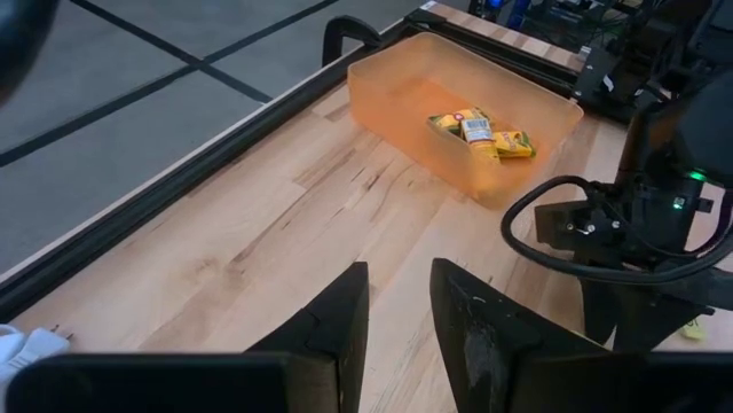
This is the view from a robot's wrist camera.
Find the real distance, not the image one, between the spot at <299, 130> and the spot at <399, 348>. Report lengths in centimetres. Leave out the unit.

29.7

At what distance from the camera does the spot at <344, 119> appear, in centimetres? Leave out the unit.

50.1

How far into the scene is the spot at <56, 56>, counting from the camera, in centimetres? Leave out the unit.

204.6

what depth is the spot at <463, 123> at
Report lengths in centimetres. Leave out the unit.

46.3

